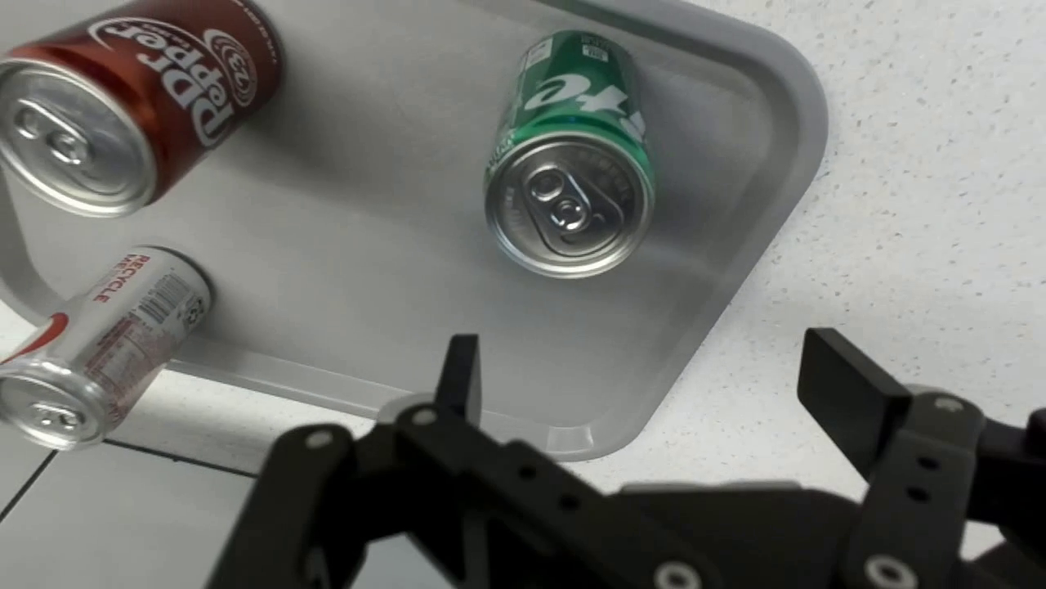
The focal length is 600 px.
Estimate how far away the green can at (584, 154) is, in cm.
17.4
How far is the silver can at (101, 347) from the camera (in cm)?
27.8
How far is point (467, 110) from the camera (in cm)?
27.5
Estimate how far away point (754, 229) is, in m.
0.292
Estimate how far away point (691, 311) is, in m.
0.321
